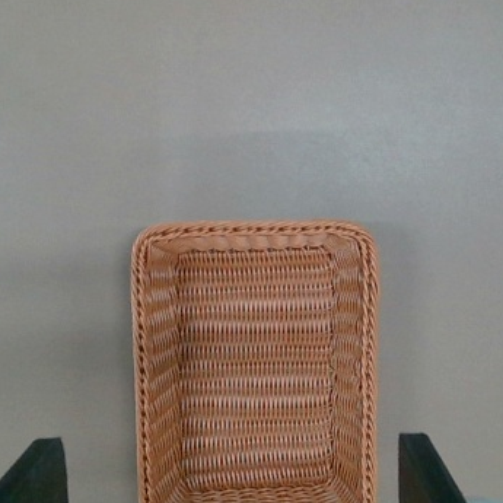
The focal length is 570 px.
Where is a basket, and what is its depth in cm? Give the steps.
Location: (255, 314)
Edges: (135, 386), (375, 383)
Size in the image = sqrt((375 - 135)**2 + (386 - 383)**2) = 240 px
Actual size ~ 24.1 cm
Distance = focal length * actual size / size in the image = 570 * 24.1 / 240 = 57.2 cm
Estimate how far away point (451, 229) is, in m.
0.614
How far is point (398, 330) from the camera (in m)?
0.623
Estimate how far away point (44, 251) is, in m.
0.614
